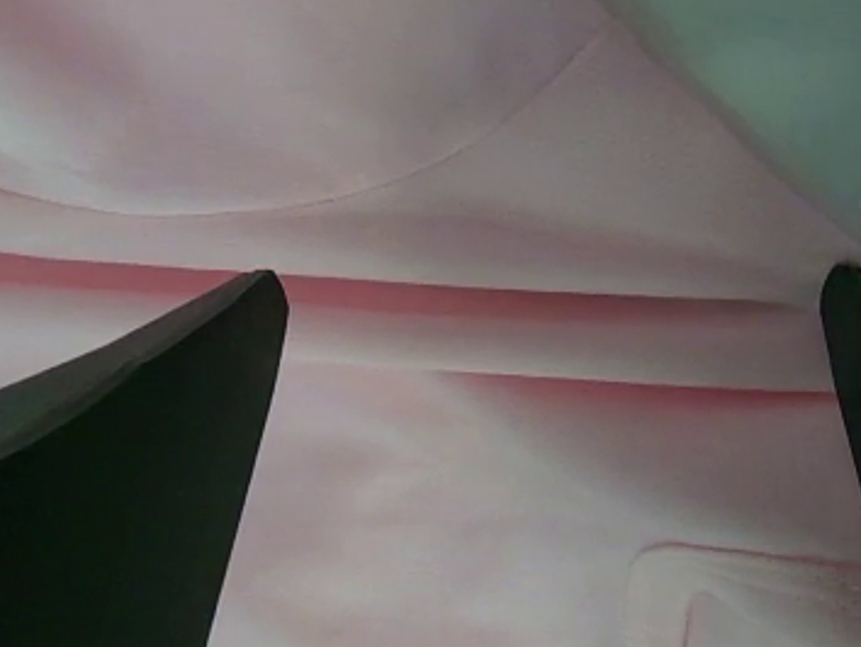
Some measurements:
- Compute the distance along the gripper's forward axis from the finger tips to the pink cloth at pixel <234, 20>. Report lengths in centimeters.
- ~6.5 cm
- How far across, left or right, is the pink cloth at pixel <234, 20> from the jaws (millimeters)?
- 64 mm to the left
